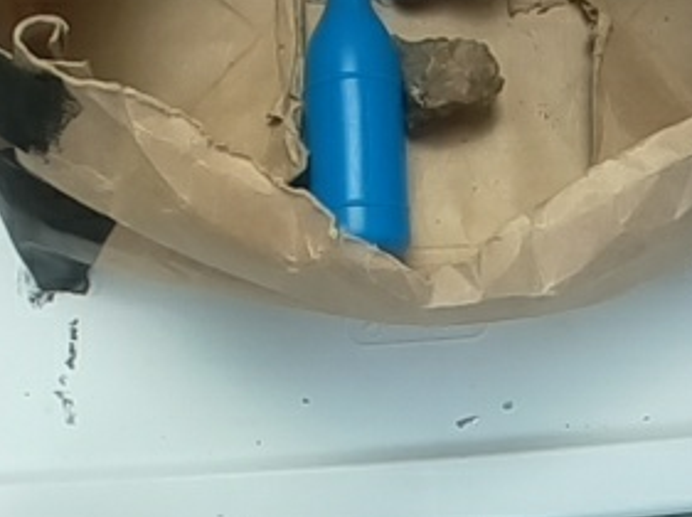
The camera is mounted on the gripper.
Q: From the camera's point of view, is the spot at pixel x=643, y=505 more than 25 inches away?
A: No
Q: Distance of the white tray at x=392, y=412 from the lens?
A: 10.9 inches
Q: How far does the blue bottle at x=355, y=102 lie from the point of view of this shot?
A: 10.4 inches
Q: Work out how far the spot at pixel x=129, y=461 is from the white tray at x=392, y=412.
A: 3.6 inches
